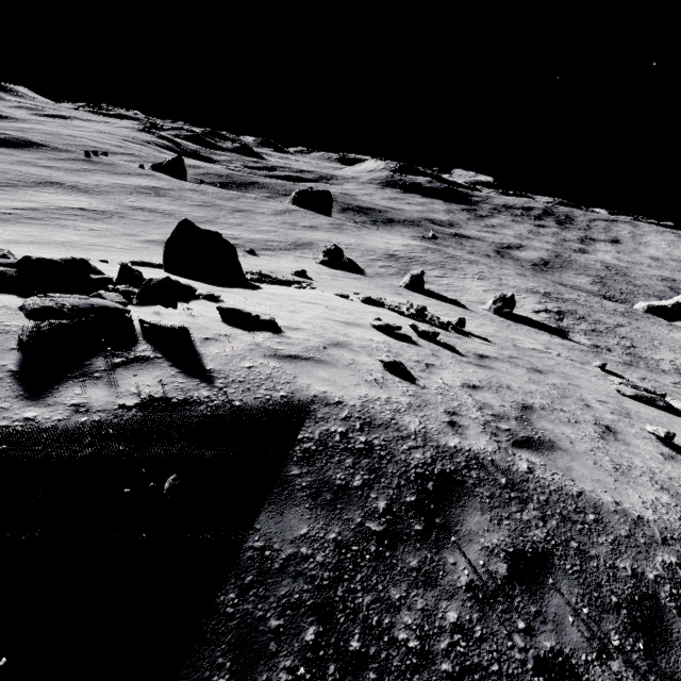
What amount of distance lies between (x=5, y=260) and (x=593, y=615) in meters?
10.2

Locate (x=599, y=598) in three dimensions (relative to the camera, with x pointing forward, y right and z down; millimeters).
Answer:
(3354, 2552, 2541)

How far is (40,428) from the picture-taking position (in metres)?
3.06

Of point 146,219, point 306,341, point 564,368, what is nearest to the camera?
point 306,341

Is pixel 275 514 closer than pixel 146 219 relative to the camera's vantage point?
Yes

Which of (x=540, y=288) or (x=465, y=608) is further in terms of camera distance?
(x=540, y=288)

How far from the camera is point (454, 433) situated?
492 cm

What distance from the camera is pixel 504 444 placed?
5.11 meters

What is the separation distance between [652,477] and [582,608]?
3.93m

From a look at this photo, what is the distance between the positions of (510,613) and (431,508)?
3.44ft

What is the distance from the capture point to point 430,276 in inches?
1735

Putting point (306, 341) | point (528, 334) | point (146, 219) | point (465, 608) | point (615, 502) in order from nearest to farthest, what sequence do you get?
point (465, 608)
point (615, 502)
point (306, 341)
point (528, 334)
point (146, 219)

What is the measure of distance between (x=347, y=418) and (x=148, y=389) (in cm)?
242

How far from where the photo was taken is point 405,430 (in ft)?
15.1

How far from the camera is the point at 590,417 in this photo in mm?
7875

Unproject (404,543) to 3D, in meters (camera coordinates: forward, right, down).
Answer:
(3.32, 0.63, 1.98)

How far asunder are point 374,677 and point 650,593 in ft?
10.4

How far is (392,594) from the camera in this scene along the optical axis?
293 cm

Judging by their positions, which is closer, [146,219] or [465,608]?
[465,608]

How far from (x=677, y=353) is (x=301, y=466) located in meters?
43.4

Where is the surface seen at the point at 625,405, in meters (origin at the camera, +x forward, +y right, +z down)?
(9.94, 8.31, 1.91)

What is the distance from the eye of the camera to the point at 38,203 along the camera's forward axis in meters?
45.4

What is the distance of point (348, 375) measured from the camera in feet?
19.0
